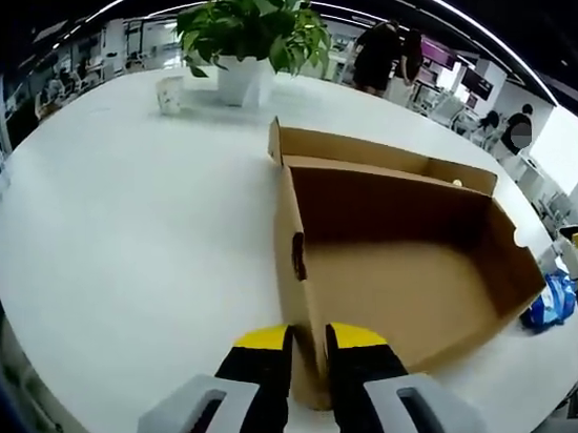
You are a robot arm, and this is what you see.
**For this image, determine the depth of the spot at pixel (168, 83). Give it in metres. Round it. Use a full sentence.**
The spot at pixel (168, 83) lies at roughly 0.38 metres from the camera.

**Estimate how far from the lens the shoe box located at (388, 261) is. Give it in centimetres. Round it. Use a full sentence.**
From where the picture was taken, the shoe box located at (388, 261) is about 22 centimetres away.

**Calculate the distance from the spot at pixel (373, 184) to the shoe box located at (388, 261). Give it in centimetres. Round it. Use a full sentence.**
Measured in 3D, the distance from the spot at pixel (373, 184) to the shoe box located at (388, 261) is 9 centimetres.

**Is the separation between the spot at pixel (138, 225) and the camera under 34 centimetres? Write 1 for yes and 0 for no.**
1

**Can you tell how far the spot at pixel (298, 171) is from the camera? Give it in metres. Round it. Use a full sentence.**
Seen from the camera, the spot at pixel (298, 171) lies at a depth of 0.17 metres.

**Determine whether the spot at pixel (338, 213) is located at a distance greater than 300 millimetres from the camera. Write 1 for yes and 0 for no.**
0

